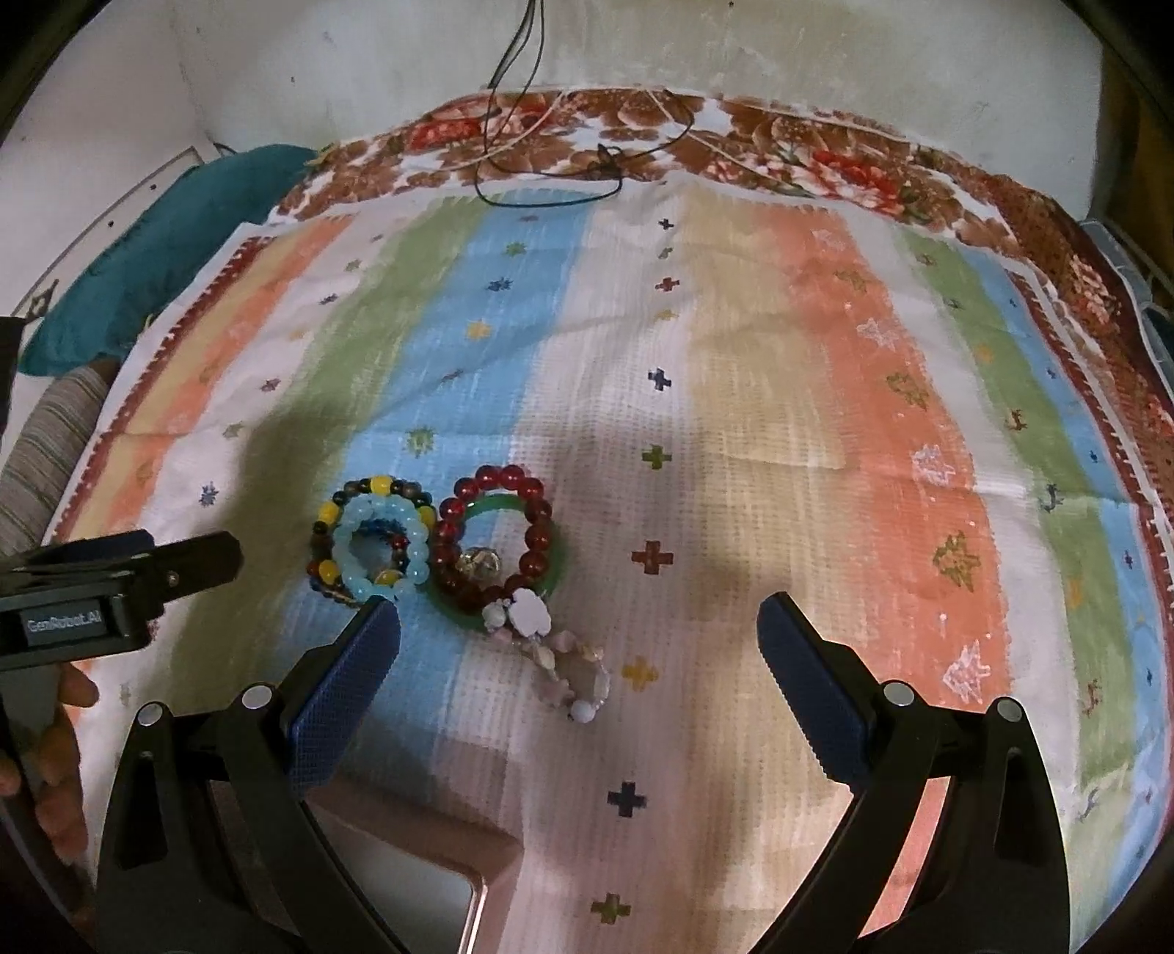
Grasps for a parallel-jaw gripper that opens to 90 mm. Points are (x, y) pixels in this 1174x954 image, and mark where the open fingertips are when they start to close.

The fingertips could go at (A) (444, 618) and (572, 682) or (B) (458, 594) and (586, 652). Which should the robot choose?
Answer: B

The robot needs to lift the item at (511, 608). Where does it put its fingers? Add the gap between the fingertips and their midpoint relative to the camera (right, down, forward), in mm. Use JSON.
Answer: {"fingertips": [[505, 582], [535, 663]], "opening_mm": 42, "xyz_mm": [-30, 65, 198]}

